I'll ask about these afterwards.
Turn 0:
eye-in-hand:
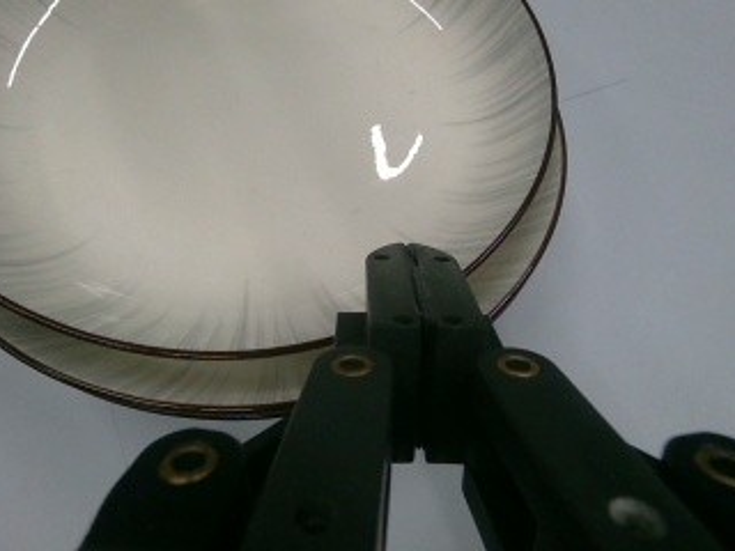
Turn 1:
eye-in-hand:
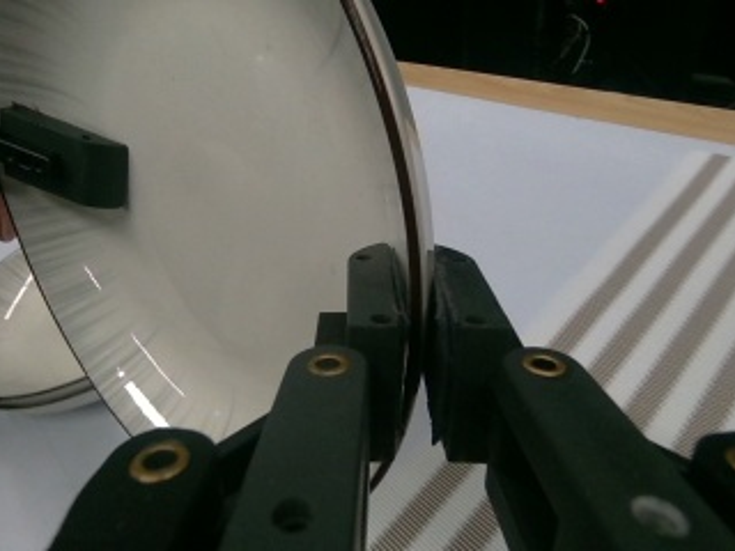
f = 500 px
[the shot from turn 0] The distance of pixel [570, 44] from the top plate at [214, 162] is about 176 mm.
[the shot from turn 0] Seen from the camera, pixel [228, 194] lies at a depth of 170 mm.
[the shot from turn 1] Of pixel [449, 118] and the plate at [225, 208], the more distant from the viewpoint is pixel [449, 118].
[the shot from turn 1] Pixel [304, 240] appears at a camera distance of 138 mm.
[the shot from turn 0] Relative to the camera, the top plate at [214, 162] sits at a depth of 175 mm.
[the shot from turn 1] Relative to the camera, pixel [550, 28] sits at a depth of 1745 mm.
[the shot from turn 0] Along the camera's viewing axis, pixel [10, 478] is 129 mm out.
